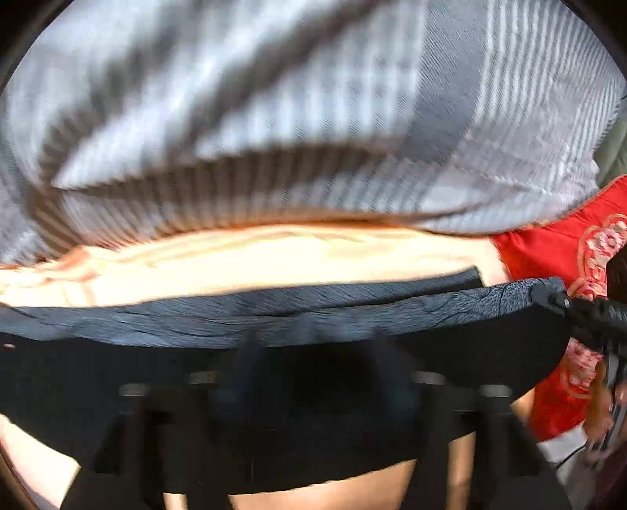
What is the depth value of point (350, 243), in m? It's roughly 0.226 m from the lens.
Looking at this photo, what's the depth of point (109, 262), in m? That's 0.181 m.
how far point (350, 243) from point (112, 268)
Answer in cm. It's about 23.9 cm.
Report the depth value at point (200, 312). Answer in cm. 18.4 cm.
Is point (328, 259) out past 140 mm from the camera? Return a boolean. True
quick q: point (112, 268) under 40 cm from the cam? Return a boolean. True
